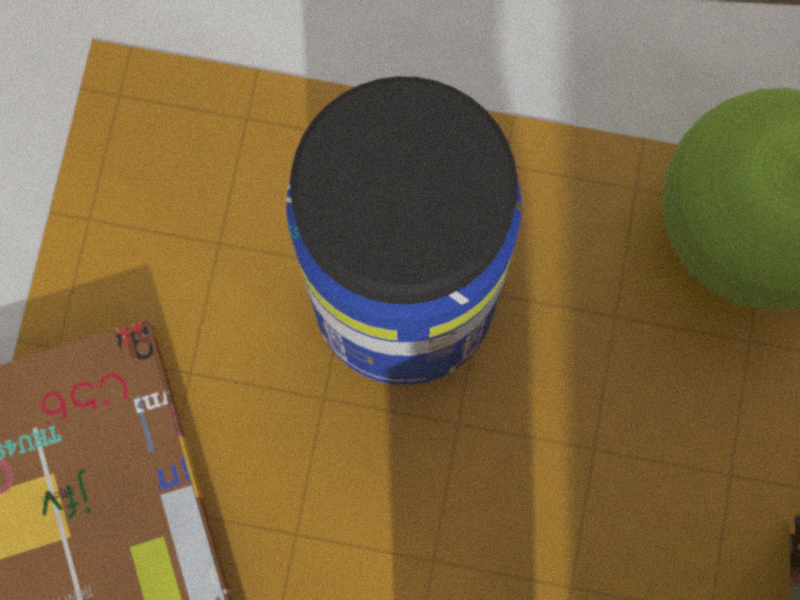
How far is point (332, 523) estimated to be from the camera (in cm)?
46.1

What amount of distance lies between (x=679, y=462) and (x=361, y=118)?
0.182 meters

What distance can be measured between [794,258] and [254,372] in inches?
6.92

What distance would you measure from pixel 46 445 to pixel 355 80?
16.1 centimetres

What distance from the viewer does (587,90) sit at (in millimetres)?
492

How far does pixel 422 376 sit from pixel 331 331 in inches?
1.68

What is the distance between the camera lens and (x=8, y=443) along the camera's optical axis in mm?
455

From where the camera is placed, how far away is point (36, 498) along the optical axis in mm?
451

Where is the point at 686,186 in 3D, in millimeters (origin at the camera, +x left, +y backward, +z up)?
(-87, -434, 35)

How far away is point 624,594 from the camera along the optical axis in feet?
1.495

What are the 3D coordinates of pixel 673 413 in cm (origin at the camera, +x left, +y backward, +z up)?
(-9.0, -46.8, -3.7)

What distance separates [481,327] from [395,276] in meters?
0.090

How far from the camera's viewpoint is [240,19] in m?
0.498

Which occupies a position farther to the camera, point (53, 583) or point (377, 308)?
point (53, 583)

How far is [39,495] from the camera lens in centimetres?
45.1

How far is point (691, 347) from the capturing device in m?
0.472

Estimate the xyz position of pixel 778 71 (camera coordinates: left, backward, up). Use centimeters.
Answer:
(-13.1, -49.3, 7.9)

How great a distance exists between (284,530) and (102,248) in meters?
0.113

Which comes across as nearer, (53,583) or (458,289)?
(458,289)

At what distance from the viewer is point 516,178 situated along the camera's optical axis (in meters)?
0.346

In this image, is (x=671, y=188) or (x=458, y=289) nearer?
(x=458, y=289)
